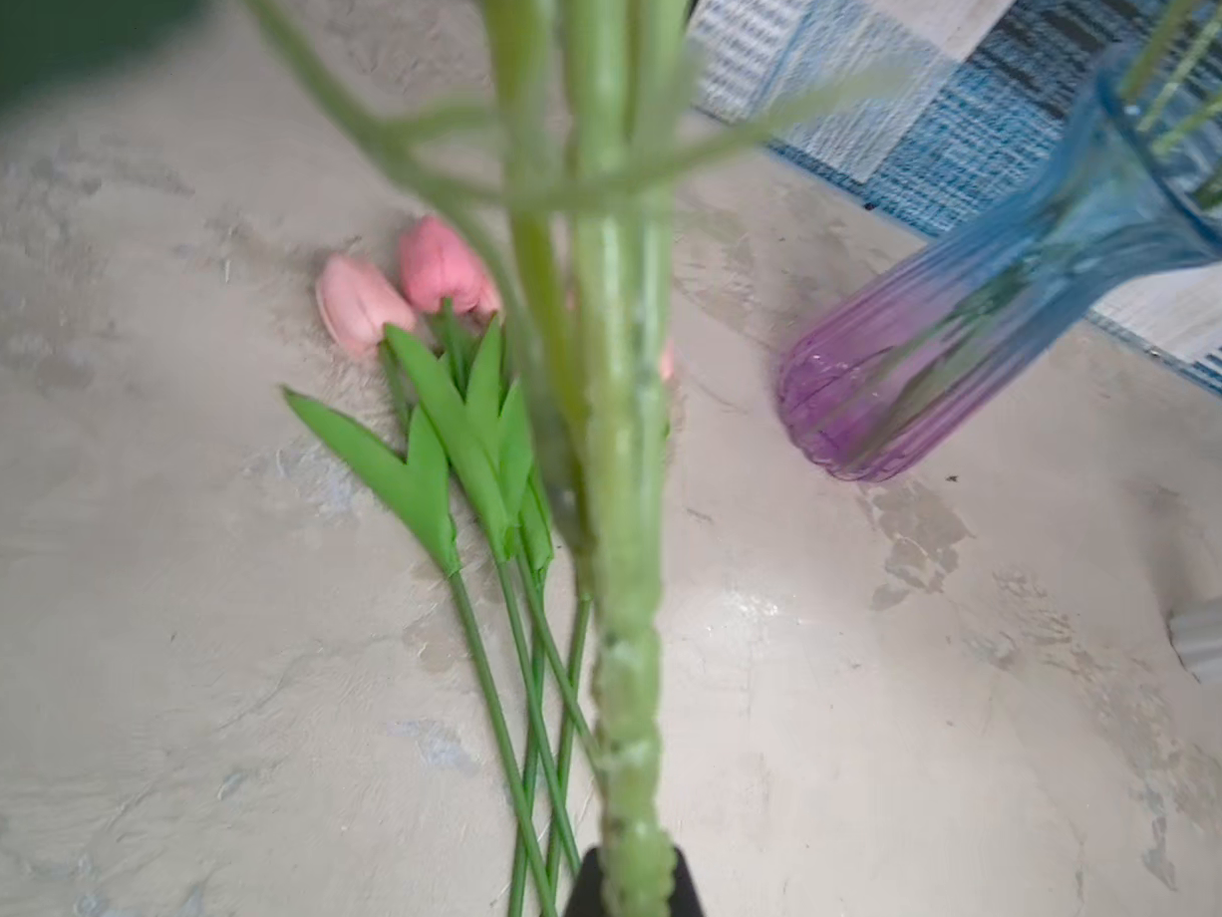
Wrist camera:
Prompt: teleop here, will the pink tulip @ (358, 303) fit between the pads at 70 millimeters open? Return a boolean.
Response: True

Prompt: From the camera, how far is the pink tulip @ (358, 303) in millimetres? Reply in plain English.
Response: The distance between the lens and the pink tulip @ (358, 303) is 298 millimeters.

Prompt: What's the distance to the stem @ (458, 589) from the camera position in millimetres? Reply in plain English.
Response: The stem @ (458, 589) lies at roughly 294 millimeters from the camera.

